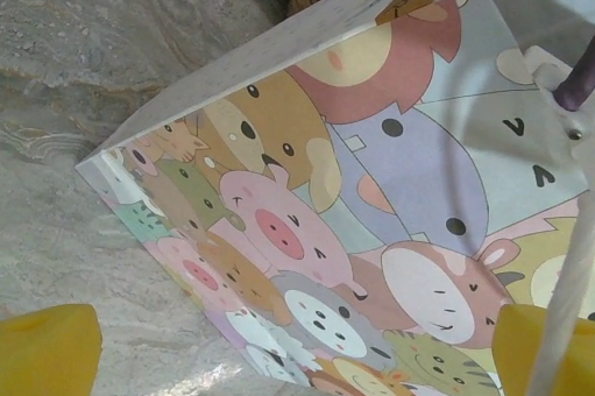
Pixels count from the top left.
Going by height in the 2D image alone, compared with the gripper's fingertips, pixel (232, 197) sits higher.
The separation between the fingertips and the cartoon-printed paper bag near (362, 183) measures 2.8 inches.
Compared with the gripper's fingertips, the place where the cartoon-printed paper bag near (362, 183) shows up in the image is higher.
